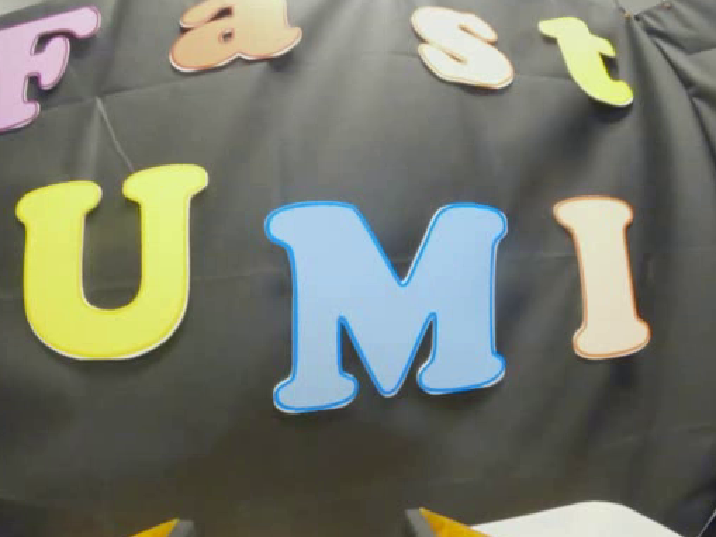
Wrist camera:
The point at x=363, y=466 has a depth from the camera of 61.9 cm.
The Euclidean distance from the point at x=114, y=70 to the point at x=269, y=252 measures 49.7 cm.
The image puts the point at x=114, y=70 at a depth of 66.6 cm.
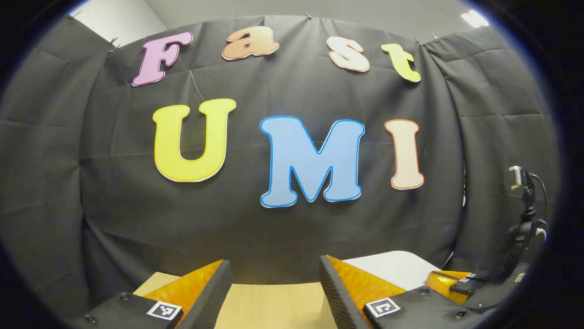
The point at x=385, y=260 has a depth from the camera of 39.2 cm.
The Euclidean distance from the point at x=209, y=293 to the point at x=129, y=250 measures 87.3 cm.
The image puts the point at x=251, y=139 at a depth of 63.4 cm.
